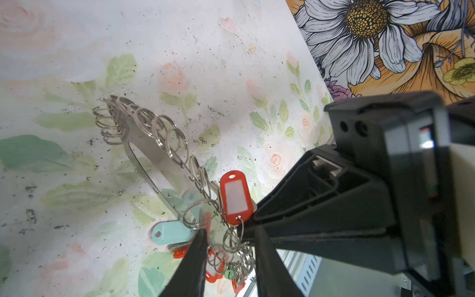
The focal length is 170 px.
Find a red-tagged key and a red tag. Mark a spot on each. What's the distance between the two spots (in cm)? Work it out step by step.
Red-tagged key: pixel (233, 184), depth ≈ 13.2 cm
Red tag: pixel (213, 275), depth ≈ 21.1 cm
Difference in the image plane ≈ 12.9 cm
Depth difference = 21.1 − 13.2 = 7.9 cm
Straight-line distance = √(difference in the image plane² + depth difference²) = √(12.9² + 7.9²) = 15.1 cm
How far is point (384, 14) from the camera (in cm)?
43.2
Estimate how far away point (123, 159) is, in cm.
18.7
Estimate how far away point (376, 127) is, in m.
0.07
